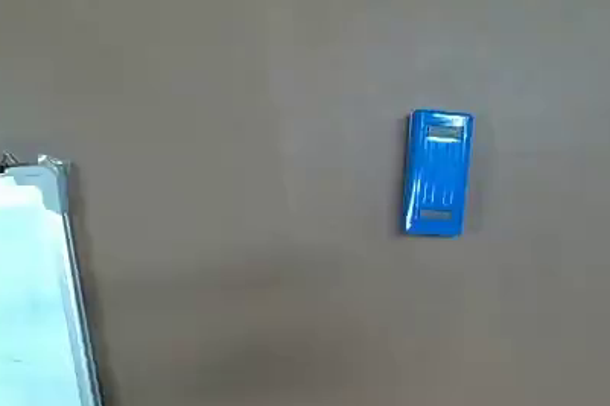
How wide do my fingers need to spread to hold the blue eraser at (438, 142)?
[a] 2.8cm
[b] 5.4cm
b
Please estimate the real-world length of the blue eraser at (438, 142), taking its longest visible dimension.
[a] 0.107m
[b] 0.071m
a
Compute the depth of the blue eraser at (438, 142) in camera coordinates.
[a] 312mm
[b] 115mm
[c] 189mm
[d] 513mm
d
